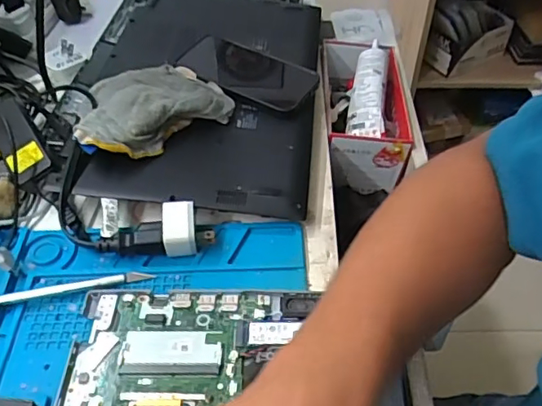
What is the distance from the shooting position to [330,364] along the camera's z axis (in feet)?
0.882

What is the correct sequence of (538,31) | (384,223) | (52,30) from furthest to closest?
(538,31), (52,30), (384,223)

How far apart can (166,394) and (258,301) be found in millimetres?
99

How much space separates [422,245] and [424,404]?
0.453ft

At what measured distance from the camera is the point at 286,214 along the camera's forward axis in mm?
468

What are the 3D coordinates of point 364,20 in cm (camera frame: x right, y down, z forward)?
(13.3, -26.0, 76.3)

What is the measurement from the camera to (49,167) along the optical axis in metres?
0.491

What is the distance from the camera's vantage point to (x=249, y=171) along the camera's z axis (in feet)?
1.600

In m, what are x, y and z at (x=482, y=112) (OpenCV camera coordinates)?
(0.572, -0.247, 1.454)

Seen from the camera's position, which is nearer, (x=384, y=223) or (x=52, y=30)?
(x=384, y=223)

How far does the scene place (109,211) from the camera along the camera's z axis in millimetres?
459

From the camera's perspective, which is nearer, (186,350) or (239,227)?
(186,350)

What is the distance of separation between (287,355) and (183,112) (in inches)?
11.65

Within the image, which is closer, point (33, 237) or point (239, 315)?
point (239, 315)

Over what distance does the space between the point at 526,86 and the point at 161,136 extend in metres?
1.056

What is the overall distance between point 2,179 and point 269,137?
255 mm

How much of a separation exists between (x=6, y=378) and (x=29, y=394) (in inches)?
0.97

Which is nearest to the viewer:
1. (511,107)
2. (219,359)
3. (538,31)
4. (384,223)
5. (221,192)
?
(384,223)

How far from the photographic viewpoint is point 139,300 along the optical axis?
42.4 centimetres

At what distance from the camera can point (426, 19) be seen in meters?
1.102

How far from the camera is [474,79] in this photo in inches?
49.15

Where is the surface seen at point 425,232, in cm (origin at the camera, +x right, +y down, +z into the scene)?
(9.6, 1.8, 33.2)

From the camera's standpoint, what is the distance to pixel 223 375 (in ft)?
1.241
